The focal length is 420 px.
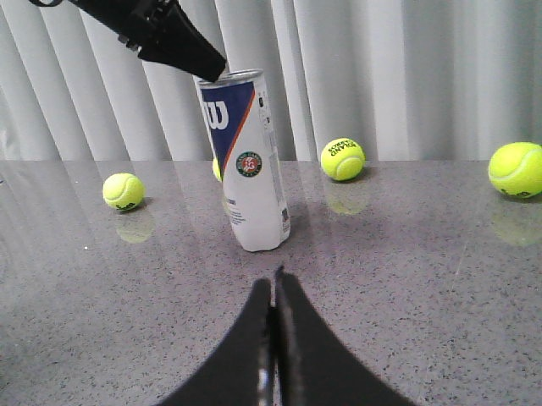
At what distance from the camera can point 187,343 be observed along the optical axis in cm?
38.2

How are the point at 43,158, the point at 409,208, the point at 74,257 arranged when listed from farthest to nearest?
the point at 43,158 → the point at 74,257 → the point at 409,208

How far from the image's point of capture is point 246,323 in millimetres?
87

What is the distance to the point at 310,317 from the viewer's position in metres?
0.089

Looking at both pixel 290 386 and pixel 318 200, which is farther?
pixel 318 200

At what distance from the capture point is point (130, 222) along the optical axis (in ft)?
2.236

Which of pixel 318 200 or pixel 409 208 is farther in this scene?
pixel 318 200

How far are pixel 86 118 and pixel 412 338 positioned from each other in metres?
0.996

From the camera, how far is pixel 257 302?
9.7 centimetres

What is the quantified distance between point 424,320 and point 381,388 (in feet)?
1.033

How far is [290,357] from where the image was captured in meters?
0.077

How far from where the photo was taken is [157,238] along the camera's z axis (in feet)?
1.970

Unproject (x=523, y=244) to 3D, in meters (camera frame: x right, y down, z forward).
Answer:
(0.254, 0.051, 0.419)

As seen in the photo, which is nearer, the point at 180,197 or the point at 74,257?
the point at 74,257

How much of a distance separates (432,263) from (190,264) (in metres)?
0.278

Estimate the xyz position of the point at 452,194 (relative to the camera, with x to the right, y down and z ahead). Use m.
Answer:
(0.241, 0.002, 0.548)

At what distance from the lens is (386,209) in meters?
0.546

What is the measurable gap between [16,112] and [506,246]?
1.248 meters

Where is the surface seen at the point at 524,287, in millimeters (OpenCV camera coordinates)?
(220, 81, 362)

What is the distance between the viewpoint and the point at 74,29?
96.2 cm

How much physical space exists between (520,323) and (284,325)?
1.033ft

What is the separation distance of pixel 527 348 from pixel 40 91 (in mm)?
1182

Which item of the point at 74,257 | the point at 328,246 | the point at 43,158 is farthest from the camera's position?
the point at 43,158
